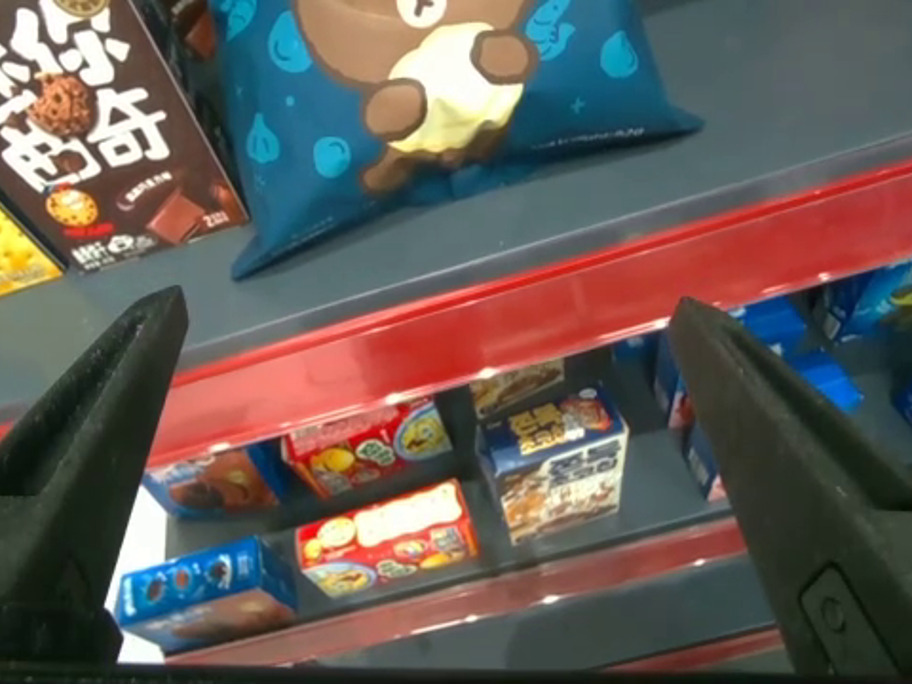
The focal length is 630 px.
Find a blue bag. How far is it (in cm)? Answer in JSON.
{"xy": [434, 76], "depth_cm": 21.4}
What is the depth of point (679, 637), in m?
0.582
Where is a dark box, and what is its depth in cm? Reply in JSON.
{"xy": [56, 114], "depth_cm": 23.5}
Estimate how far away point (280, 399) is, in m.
0.261
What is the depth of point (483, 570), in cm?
56.2
